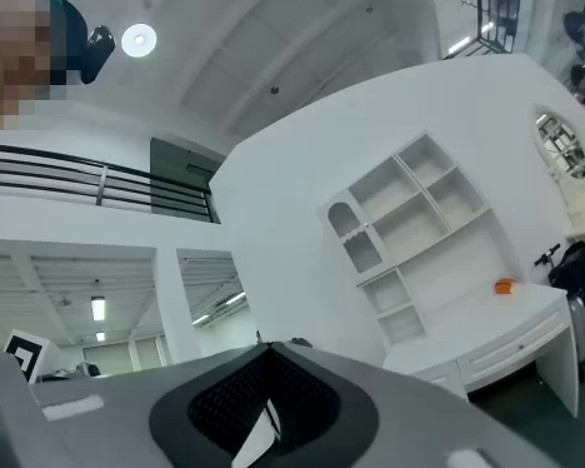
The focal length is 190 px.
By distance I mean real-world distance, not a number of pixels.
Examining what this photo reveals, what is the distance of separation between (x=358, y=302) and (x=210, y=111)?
15.016 ft

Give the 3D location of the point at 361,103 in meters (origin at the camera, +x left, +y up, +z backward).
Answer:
(-0.636, 1.185, -1.523)

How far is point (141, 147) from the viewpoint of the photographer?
2.63 metres

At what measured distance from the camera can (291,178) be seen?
186.2 centimetres

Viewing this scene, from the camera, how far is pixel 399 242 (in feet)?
4.18

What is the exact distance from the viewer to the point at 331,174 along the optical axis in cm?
162.5

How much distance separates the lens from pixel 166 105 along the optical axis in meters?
3.06

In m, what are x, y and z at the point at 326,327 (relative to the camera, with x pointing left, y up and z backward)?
(-0.300, -0.776, -1.465)

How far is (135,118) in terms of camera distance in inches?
100.43

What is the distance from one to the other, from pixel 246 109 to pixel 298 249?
152.37 inches

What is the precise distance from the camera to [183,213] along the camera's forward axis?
2.33 meters

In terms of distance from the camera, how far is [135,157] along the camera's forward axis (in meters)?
2.43

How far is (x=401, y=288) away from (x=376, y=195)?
0.71 m

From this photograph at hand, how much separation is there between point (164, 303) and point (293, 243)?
1.30 metres

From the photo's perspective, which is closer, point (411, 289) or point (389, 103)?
point (411, 289)

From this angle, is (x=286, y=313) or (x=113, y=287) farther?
(x=113, y=287)

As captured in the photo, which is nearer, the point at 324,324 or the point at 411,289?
the point at 411,289
